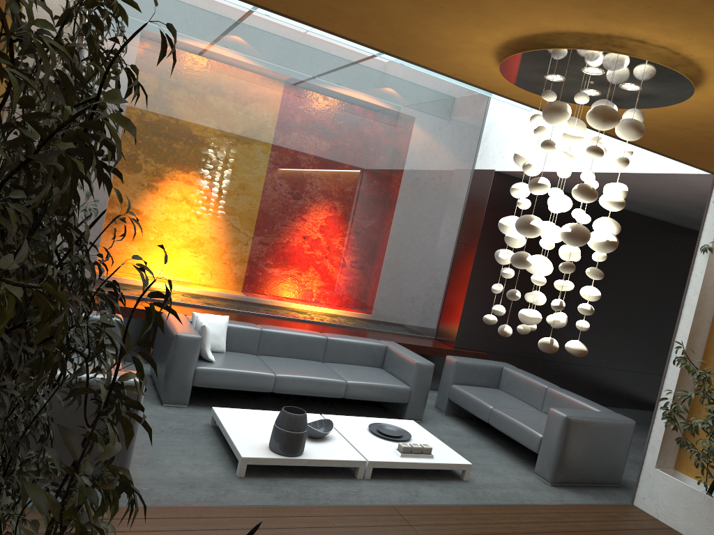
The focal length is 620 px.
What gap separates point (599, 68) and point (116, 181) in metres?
5.17

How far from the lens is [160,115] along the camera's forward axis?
6704 millimetres

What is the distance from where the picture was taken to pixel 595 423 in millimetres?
5631

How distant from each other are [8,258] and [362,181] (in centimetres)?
697

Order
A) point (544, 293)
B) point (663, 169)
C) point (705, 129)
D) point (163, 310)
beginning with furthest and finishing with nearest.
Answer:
1. point (544, 293)
2. point (163, 310)
3. point (663, 169)
4. point (705, 129)

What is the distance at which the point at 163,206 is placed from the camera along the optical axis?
686 centimetres

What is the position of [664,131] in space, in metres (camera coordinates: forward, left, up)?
(4.30, -2.14, 0.95)

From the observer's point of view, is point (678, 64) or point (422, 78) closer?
point (678, 64)

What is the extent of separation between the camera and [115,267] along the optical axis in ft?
22.1

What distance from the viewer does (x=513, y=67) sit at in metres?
3.39

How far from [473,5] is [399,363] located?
177 inches

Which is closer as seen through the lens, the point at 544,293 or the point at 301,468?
the point at 301,468

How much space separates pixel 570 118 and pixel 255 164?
448cm

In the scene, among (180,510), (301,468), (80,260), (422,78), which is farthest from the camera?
(422,78)

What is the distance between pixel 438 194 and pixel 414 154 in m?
0.64

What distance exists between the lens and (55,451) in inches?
54.0

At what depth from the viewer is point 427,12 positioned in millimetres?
3050

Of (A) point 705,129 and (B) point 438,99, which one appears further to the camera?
(B) point 438,99

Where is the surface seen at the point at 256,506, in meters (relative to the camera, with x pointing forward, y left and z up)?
(3.95, 0.64, -1.53)

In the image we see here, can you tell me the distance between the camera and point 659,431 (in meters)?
5.40

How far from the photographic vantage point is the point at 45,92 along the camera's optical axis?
3.49 ft

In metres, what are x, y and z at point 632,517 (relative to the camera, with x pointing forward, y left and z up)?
(5.18, -2.31, -2.10)

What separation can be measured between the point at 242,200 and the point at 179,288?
1240 mm
